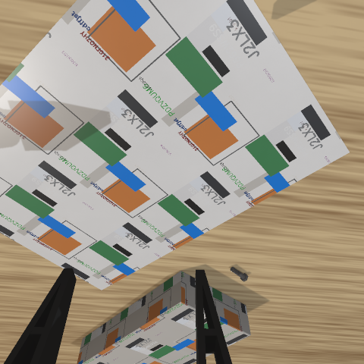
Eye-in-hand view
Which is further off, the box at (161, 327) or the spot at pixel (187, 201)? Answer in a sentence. Checking the box at (161, 327) against the spot at pixel (187, 201), the farther from the camera turns out to be the box at (161, 327).
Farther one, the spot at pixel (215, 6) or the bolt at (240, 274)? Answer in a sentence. Looking at the spot at pixel (215, 6) and the bolt at (240, 274), the one further back is the bolt at (240, 274).
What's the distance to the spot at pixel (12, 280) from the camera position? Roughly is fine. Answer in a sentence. From the viewpoint of this photo, the spot at pixel (12, 280) is 38 cm away.
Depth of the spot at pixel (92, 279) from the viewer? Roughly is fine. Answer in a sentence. The spot at pixel (92, 279) has a depth from the camera of 38 cm.
